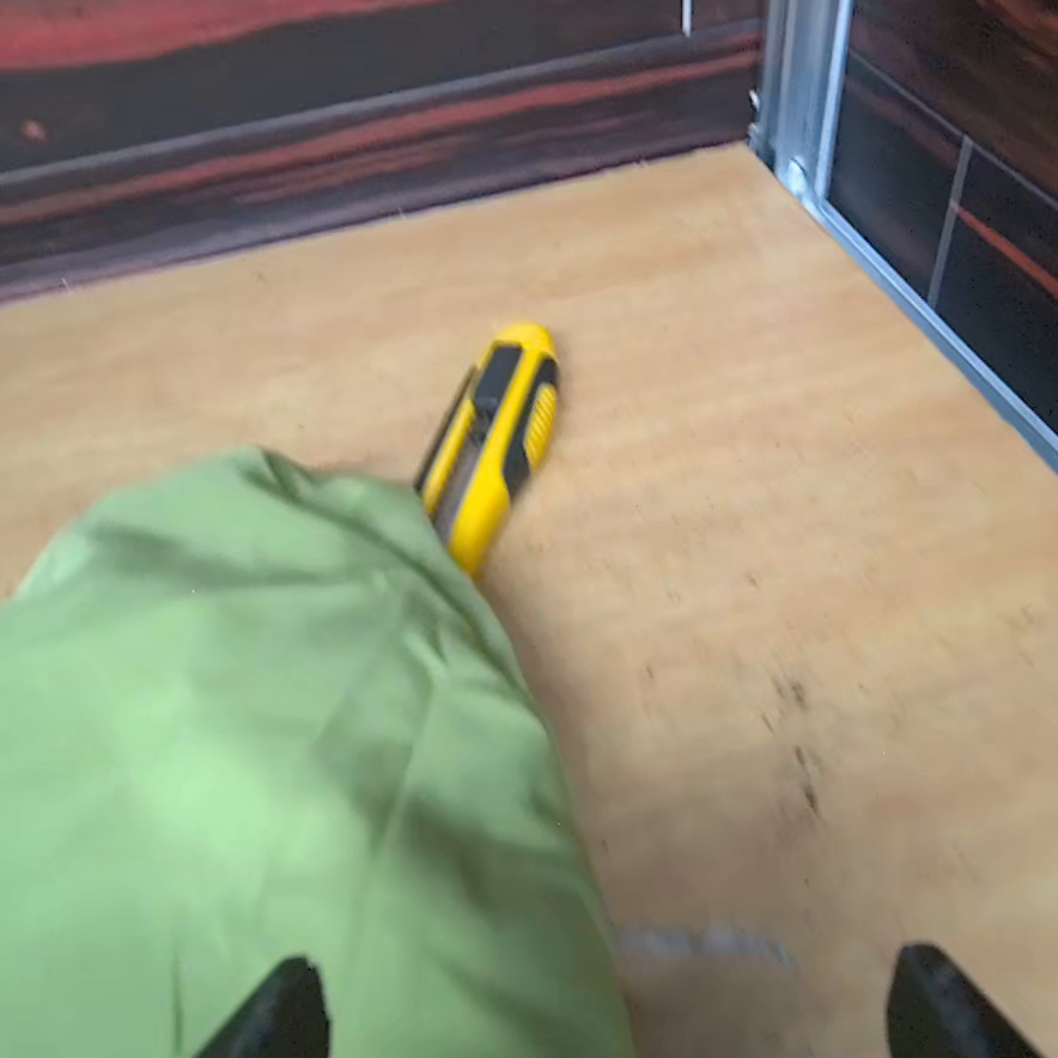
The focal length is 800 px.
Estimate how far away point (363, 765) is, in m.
0.16
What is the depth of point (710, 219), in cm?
38.1
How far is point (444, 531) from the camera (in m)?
0.24
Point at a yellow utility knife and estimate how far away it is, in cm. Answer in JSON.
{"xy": [500, 433], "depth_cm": 26.6}
